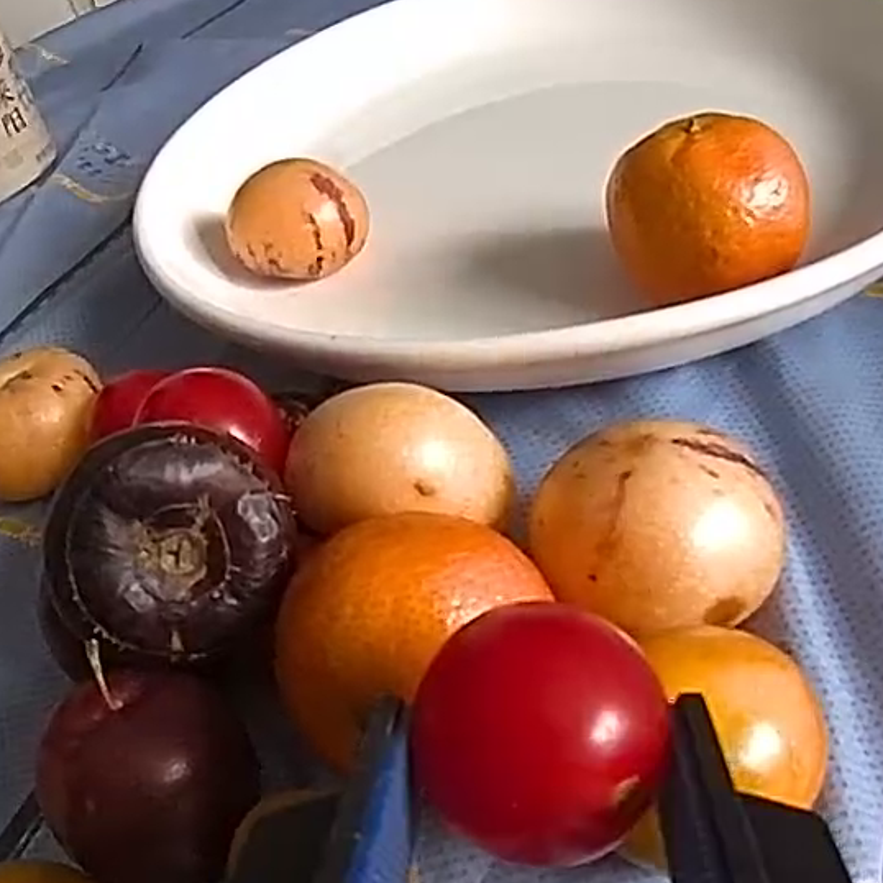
The direction the small speckled fruit seen at (296, 217) must move sideways to be horizontally centred in the image is right.
The move from the red plum seen at (540, 755) to the small speckled fruit seen at (296, 217) in camera left/right, up/down and forward/back is 6.6 centimetres to the left, 10.1 centimetres up and 15.8 centimetres forward.
For the red plum seen at (540, 755) to end up where the mandarin seen at (704, 204) is, the camera-frame move is 3.7 centimetres to the right, 9.0 centimetres up and 10.7 centimetres forward.
